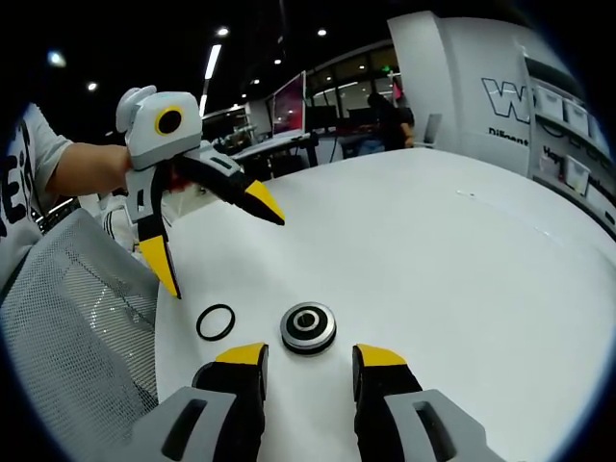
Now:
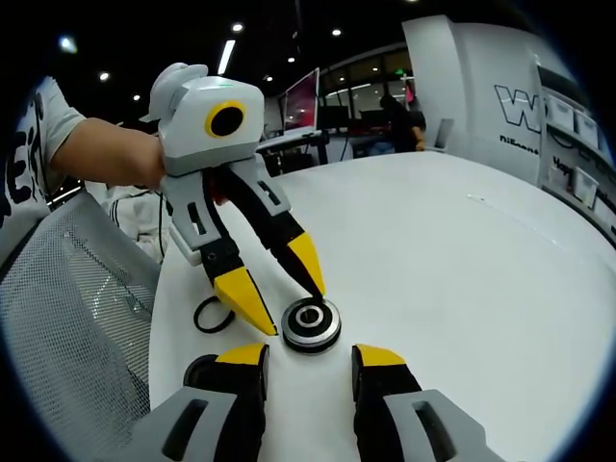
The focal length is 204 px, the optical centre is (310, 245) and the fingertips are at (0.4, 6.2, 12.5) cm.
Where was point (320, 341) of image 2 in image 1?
[317, 343]
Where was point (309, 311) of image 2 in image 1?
[305, 315]
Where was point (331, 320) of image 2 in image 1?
[327, 324]
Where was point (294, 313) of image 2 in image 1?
[291, 318]
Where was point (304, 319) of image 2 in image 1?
[301, 323]
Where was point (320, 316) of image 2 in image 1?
[316, 319]
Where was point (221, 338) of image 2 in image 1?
[224, 344]
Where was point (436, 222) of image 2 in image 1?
[426, 221]
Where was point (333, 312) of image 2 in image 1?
[328, 315]
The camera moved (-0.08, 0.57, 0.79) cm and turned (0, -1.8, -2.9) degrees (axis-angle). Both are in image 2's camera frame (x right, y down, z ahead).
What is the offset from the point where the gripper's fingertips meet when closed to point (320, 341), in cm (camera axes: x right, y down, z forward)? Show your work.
Match in image 1: (317, 343)
Lens distortion: small
With the camera's turn undone = (317, 343) rotated by (0, 1.8, 2.9) degrees = (318, 344)
Disparity in y = 344 − 341 = 3 px, too small to triangulate
Depth by eye ≈ 12.2 cm
Right of the camera ≈ 0.7 cm
Down from the camera ≈ 6.2 cm
From the fingertips = (right, down, depth) − fingertips = (0.7, 6.2, 12.2) − (0.4, 6.2, 12.5) = (0.3, 0.0, -0.3) cm
If I closed now, would that point be between the fingertips? yes
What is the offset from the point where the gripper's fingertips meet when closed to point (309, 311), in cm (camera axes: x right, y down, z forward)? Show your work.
Match in image 1: (305, 315)
Lens distortion: small
With the camera's turn undone = (305, 315) rotated by (0, 1.8, 2.9) degrees = (308, 315)
Disparity in y = 315 − 311 = 4 px, too small to triangulate
Depth by eye ≈ 14.1 cm
Right of the camera ≈ -0.1 cm
Down from the camera ≈ 4.8 cm
From the fingertips = (right, down, depth) − fingertips = (-0.1, 4.8, 14.1) − (0.4, 6.2, 12.5) = (-0.5, -1.4, 1.6) cm
If I closed now, would that point be between the fingertips? no
